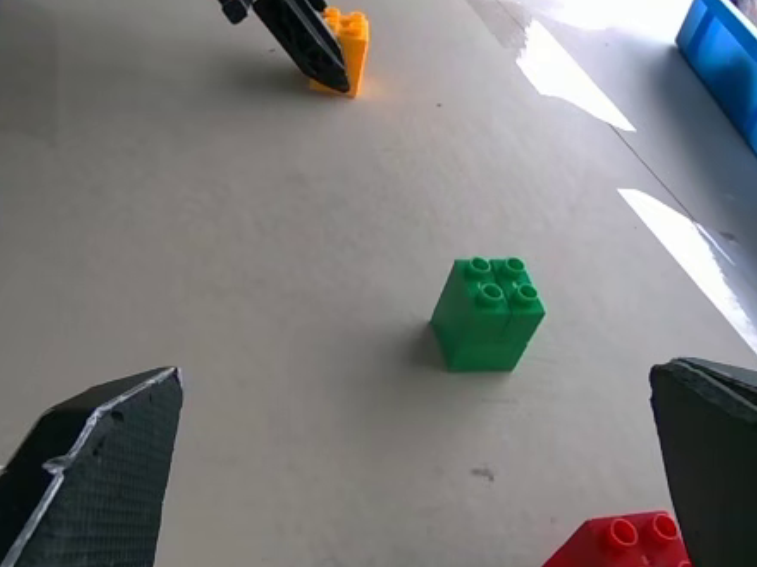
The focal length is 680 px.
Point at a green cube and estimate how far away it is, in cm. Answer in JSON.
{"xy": [487, 315], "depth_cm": 25.5}
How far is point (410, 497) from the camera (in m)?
0.240
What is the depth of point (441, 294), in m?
0.287
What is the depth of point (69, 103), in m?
0.349
